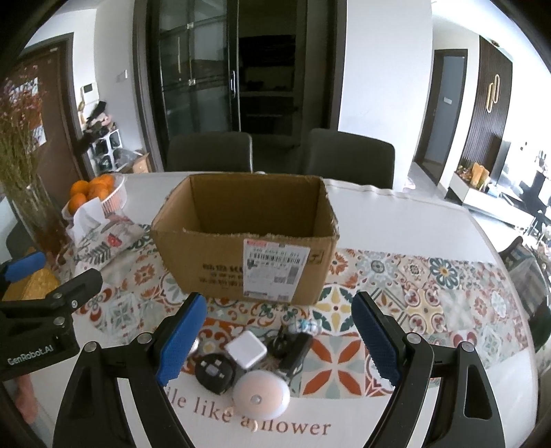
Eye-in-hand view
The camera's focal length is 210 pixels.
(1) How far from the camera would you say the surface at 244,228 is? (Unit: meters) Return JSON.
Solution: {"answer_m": 0.418}
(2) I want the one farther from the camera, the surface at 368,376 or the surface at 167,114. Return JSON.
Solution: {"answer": "surface at 167,114"}
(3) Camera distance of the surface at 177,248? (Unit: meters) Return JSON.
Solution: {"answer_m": 0.255}
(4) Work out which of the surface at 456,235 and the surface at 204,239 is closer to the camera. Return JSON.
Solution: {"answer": "surface at 204,239"}
